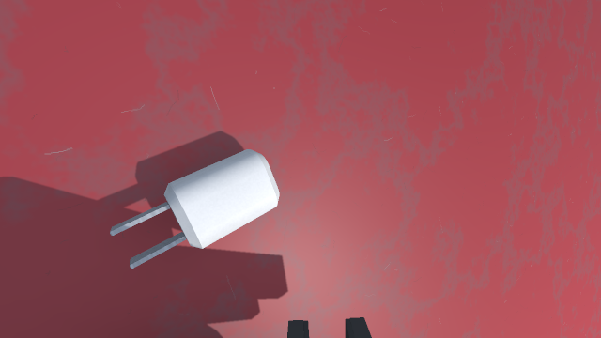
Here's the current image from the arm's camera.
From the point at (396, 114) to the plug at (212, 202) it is 0.123 meters.
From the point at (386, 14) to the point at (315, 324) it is 0.176 meters.
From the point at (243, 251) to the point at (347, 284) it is 0.068 meters.
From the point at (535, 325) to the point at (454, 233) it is 0.198 meters.
